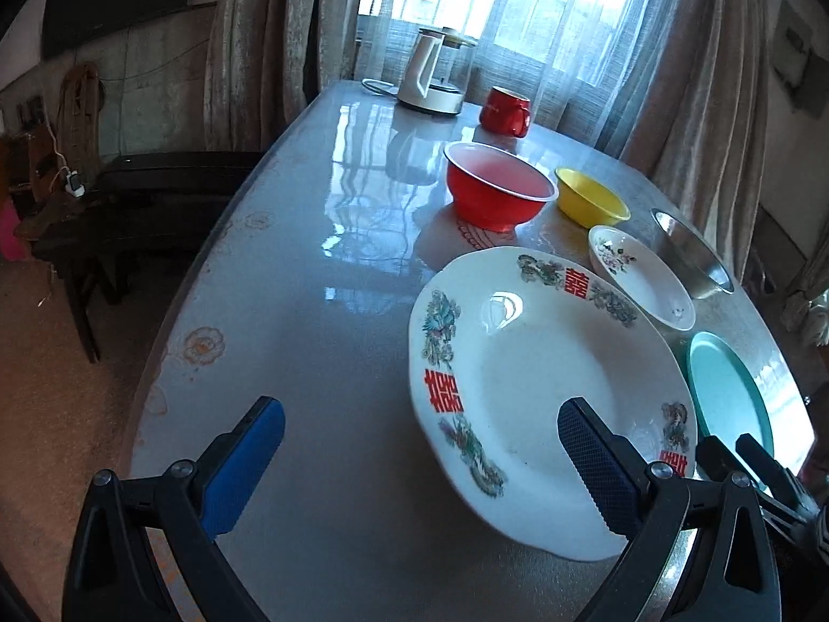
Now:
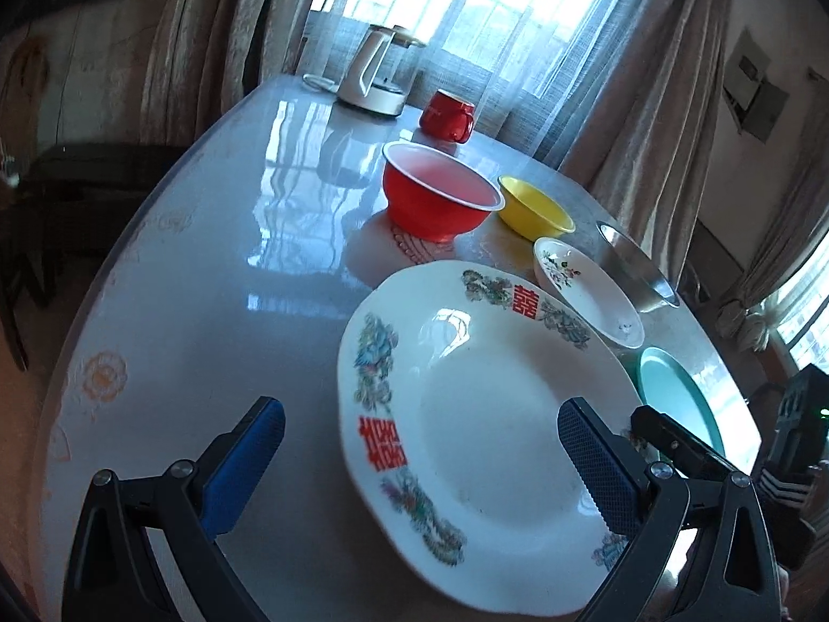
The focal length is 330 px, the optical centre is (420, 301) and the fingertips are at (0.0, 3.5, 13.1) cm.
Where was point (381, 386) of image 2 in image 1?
[445, 348]
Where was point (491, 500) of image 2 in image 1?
[536, 457]
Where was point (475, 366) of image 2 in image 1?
[529, 339]
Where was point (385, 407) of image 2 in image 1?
[447, 364]
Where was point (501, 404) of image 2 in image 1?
[551, 373]
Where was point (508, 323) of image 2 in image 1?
[560, 302]
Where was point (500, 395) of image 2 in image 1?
[550, 365]
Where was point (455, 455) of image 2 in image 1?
[507, 414]
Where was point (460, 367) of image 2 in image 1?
[515, 339]
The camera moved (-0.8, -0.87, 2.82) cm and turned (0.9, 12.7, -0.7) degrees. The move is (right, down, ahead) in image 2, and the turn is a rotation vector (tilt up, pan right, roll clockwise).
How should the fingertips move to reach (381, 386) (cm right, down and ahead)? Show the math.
In image 1: (445, 348)
Lens distortion: small
Without the rotation = (445, 348) rotated by (-0.9, -12.7, 0.7) degrees = (371, 354)
Parallax in y = 354 − 386 = -32 px
Pixels from centre = 354 − 301 = 53 px
Depth = (focal length × move down − pixels from centre × move ahead) / parallax = (330 × (-0.87) − 53 × 2.82) / (-32) = (-287.1 − 149.46) / (-32) = -436.56 / (-32) = 13.6 cm
Right of the camera = (x − centre x) × depth / focal length = (381 − 420) × 13.6 / 330 = -1.6 cm
Down from the camera = (y − centre y) × depth / focal length = (386 − 301) × 13.6 / 330 = 3.5 cm
From the fingertips = (right, down, depth) − fingertips = (-1.6, 3.5, 13.6) − (0.0, 3.5, 13.1) = (-1.6, 0.0, 0.5) cm
Between the fingers? maybe
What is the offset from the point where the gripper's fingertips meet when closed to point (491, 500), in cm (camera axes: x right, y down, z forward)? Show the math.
In image 1: (536, 457)
Lens distortion: too large to triangulate
Estimated depth ≈ 12.9 cm
Right of the camera ≈ 3.3 cm
Down from the camera ≈ 9.2 cm
From the fingertips = (right, down, depth) − fingertips = (3.3, 9.2, 12.9) − (0.0, 3.5, 13.1) = (3.3, 5.7, -0.2) cm
Between the fingers? no
